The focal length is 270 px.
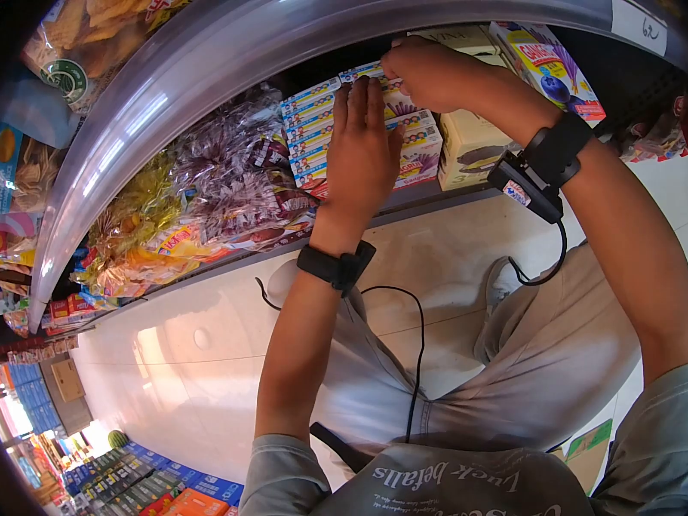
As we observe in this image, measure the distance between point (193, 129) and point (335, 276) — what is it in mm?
309

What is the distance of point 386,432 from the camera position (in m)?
0.305

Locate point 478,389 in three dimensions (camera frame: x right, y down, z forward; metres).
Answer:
(0.170, 0.169, 0.277)

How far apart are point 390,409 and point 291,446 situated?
0.162 m

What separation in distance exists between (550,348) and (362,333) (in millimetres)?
273

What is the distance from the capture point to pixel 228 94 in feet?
0.359

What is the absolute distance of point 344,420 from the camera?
1.081 ft

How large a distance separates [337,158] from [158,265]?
476 mm

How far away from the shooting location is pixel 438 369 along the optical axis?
1.967 feet

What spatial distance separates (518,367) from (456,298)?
0.369 metres

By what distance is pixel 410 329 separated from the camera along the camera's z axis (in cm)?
61.9

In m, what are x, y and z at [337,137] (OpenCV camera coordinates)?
(-0.009, -0.125, 0.257)

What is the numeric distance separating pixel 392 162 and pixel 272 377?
25.2cm

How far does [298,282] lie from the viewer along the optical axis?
0.843 ft

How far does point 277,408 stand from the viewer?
23.7cm

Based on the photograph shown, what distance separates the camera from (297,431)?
9.18 inches

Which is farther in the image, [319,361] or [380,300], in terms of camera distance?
[380,300]

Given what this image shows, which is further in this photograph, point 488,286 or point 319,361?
point 488,286

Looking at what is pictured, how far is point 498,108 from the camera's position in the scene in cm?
13.4

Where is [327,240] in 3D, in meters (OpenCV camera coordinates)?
(-0.016, -0.017, 0.253)
